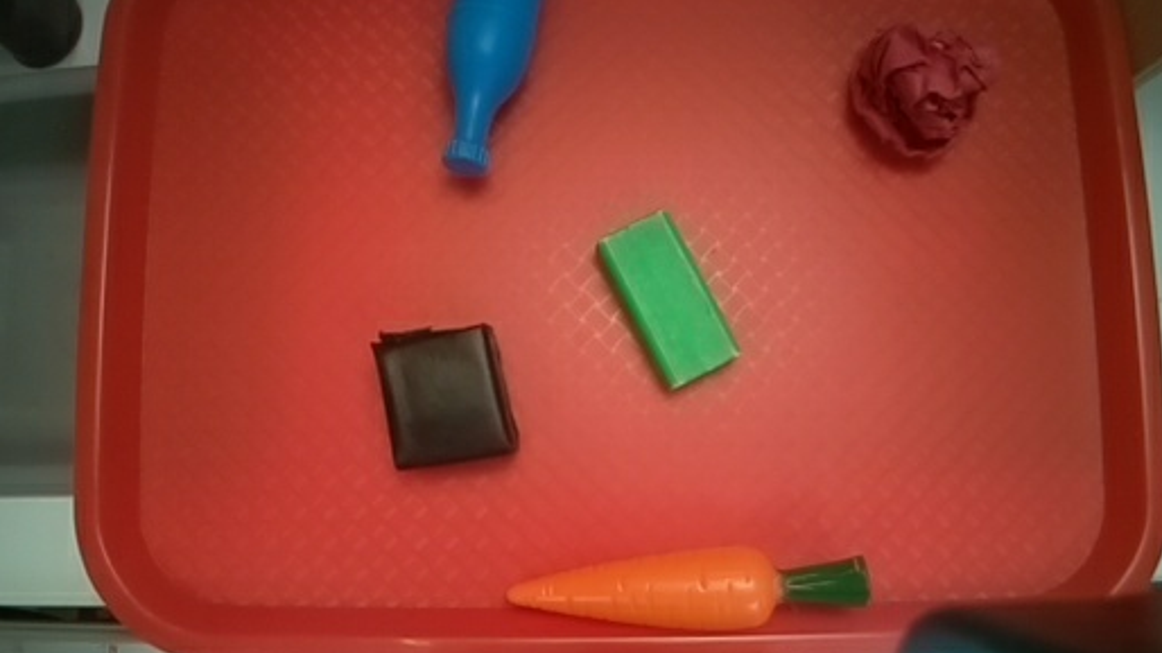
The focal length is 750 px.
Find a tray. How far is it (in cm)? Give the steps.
Pixel: (265, 211)
Edge pixels: (87, 274), (1151, 274)
Apparent size = 1151 - 87 = 1064 px
Actual size ~ 39.9 cm
Distance = focal length * actual size / apparent size = 750 * 39.9 / 1064 = 28.1 cm
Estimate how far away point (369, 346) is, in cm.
27.5
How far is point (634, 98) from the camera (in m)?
0.286
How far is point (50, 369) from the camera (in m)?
0.283
